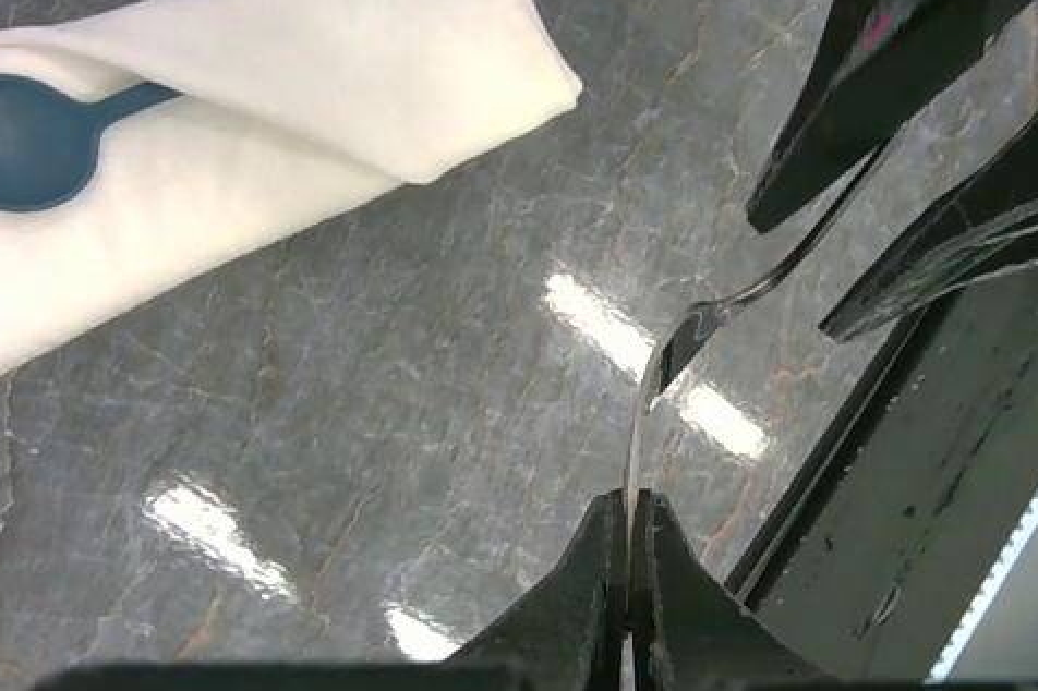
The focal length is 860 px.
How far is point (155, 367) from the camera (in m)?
0.308
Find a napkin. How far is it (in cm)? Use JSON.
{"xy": [345, 73], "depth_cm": 29.6}
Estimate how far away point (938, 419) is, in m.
0.451
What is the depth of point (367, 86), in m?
0.299
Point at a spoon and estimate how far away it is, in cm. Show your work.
Pixel: (14, 147)
Edges: (54, 88), (54, 205)
Apparent size = 205 - 88 = 117 px
Actual size ≈ 3.7 cm
Distance = focal length * actual size / apparent size = 860 * 3.7 / 117 = 27.2 cm
